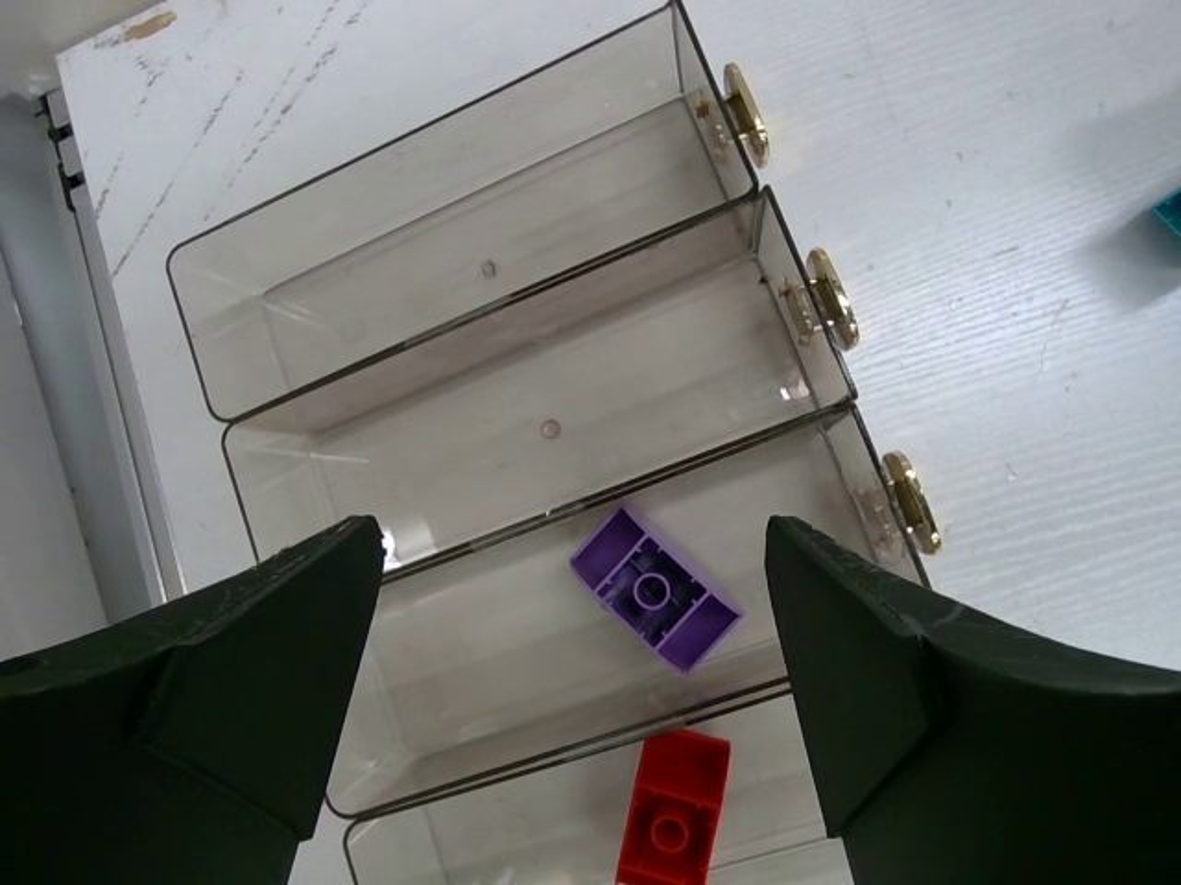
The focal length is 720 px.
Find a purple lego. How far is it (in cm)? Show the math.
Position in the image: (624, 563)
Edge pixels: (591, 538), (714, 645)
Span in the image = sqrt((714 - 591)^2 + (645 - 538)^2) = 163 px
Real span ≈ 6.2 cm
Distance = focal length * real span / span in the image = 720 * 6.2 / 163 = 27.4 cm
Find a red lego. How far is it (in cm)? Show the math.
Position in the image: (678, 791)
Edge pixels: (632, 802), (719, 820)
Span in the image = sqrt((719 - 632)^2 + (820 - 802)^2) = 89 px
Real span ≈ 3.1 cm
Distance = focal length * real span / span in the image = 720 * 3.1 / 89 = 25.1 cm
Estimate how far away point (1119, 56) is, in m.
0.285
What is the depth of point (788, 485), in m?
0.298
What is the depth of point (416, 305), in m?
0.334
